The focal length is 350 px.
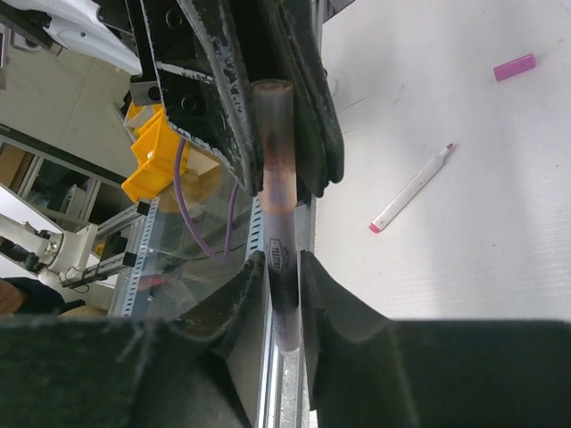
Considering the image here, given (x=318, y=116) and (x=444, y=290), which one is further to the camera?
(x=444, y=290)

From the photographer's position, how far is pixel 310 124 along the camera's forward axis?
0.307 feet

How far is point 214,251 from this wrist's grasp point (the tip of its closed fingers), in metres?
0.43

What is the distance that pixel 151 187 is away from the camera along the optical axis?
768 mm

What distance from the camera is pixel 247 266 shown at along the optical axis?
12.3cm

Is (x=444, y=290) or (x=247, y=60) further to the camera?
(x=444, y=290)

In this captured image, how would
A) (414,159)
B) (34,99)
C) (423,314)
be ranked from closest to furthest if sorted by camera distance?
(423,314) < (414,159) < (34,99)

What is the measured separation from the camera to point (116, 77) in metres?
2.68

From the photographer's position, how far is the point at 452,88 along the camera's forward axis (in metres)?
0.35

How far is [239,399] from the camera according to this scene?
6.6 cm

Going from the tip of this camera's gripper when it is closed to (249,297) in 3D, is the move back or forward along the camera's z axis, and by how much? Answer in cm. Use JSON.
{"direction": "back", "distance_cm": 5.6}

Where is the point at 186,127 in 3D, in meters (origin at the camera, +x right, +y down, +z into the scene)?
(-0.039, -0.035, 0.136)

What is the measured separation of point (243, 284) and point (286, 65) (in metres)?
0.06

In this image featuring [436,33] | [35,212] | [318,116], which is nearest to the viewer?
[318,116]

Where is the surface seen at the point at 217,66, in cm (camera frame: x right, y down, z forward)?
(-1.8, -4.0, 9.2)

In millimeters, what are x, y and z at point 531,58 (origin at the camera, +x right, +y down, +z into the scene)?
(214, -139, 302)

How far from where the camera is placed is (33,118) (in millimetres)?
2211

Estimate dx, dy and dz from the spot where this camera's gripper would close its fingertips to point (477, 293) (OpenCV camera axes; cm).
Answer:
(15.0, 4.3, 12.0)

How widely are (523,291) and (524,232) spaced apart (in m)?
0.04

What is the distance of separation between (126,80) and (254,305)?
3132 millimetres

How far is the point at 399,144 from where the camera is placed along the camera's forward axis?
14.77 inches

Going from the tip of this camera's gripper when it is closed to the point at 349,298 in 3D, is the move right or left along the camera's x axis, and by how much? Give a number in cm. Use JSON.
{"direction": "right", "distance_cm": 1.8}

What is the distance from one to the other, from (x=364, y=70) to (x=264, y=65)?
15.72 inches

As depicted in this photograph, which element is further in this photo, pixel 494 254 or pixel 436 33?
pixel 436 33

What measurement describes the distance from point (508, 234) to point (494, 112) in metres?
0.12

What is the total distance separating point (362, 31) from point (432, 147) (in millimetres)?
249

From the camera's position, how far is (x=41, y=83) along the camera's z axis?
89.58 inches
